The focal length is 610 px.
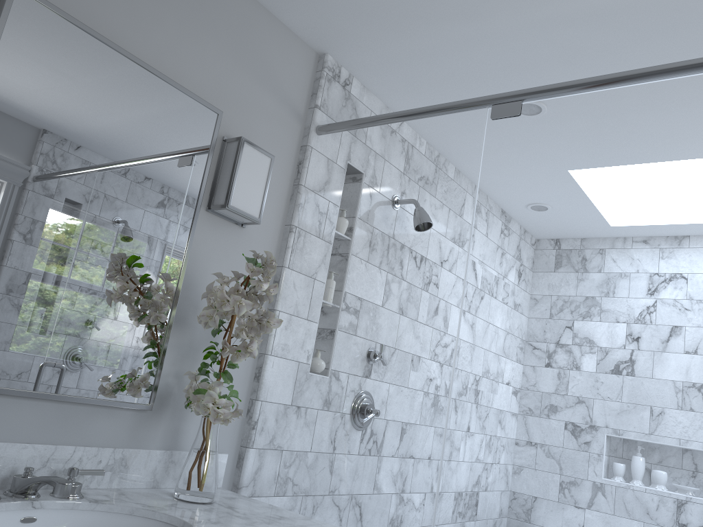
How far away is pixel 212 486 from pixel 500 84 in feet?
5.98

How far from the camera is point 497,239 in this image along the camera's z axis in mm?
6476

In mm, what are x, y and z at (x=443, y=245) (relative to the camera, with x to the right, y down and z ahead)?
(921, -183, 6119)

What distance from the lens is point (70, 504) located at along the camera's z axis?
58.2 inches

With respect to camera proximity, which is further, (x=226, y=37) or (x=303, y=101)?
(x=303, y=101)

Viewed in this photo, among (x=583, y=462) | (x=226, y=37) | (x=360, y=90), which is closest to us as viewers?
(x=226, y=37)

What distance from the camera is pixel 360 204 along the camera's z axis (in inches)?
243

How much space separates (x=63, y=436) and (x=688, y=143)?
222 inches

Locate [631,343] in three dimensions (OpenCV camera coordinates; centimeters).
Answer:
(262, 75, 569)

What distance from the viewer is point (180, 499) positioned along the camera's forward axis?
1.70 m

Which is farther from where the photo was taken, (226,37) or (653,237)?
(653,237)

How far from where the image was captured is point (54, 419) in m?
1.59

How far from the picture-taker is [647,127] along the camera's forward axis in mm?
5601

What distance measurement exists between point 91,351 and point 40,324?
0.53 feet

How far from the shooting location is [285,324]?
5421 millimetres

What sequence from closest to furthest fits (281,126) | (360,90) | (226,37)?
1. (226,37)
2. (281,126)
3. (360,90)

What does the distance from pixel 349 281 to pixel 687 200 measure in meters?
3.49

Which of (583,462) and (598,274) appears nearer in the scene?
(583,462)

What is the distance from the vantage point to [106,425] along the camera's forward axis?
5.62 feet

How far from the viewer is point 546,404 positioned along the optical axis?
5.71 metres

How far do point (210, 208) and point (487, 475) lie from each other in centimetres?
415

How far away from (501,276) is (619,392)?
1.58 m

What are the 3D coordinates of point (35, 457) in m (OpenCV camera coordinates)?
(-0.80, 0.49, 1.54)
